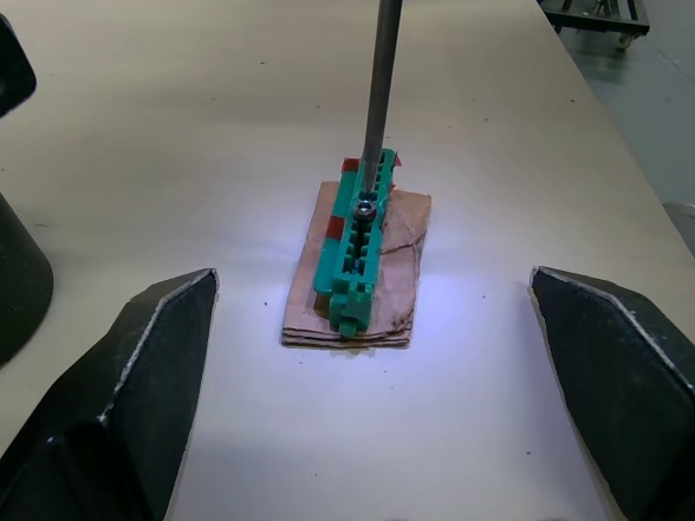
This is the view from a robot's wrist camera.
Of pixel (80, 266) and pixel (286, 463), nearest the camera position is pixel (286, 463).
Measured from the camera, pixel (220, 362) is 9.5cm away.
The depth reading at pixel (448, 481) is 8.2cm.
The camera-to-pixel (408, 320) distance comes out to 9.8cm.
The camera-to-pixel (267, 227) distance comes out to 11.7cm.
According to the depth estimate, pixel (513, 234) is 11.7cm from the camera.
